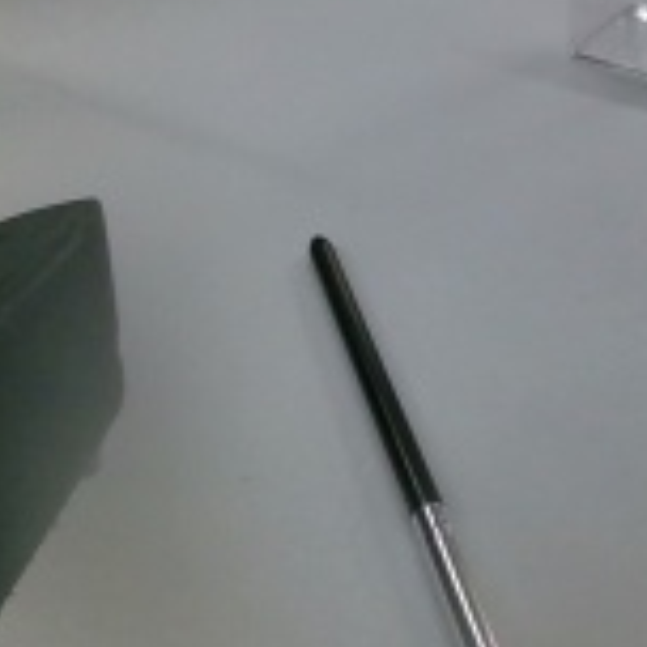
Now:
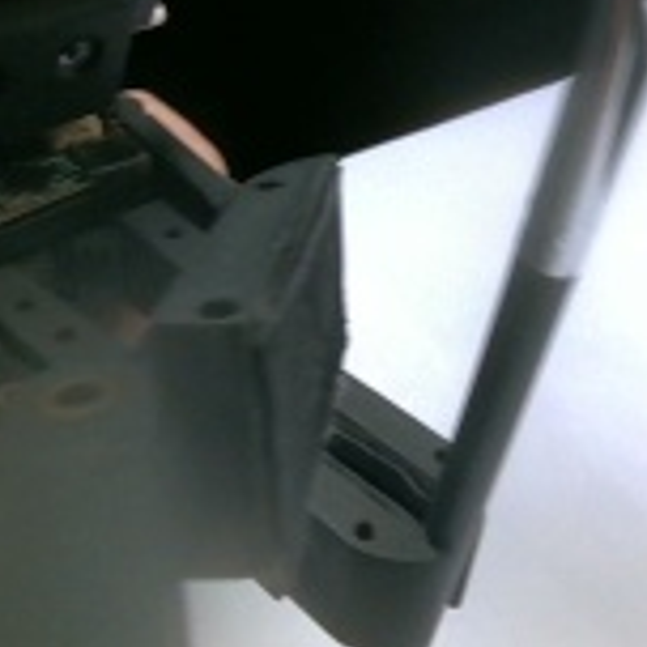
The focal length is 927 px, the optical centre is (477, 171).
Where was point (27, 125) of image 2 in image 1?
out of view
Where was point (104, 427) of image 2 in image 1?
on the gripper
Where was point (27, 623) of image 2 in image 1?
out of view
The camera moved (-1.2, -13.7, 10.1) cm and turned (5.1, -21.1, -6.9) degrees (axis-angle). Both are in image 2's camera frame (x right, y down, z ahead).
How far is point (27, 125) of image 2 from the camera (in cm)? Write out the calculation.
Match in image 1: out of view, so can't triangulate
Depth ≈ 15.1 cm
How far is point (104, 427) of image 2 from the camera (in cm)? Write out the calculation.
Match in image 1: it moves with the camera, so can't triangulate
Depth ≈ 6.2 cm
